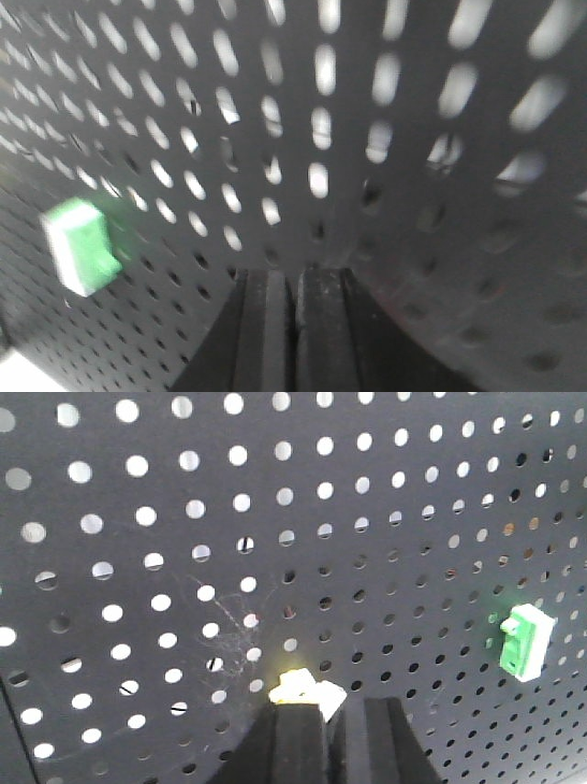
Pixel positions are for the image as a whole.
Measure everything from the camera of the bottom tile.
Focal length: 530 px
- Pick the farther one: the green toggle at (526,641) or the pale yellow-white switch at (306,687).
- The green toggle
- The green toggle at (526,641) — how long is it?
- 3.7 centimetres
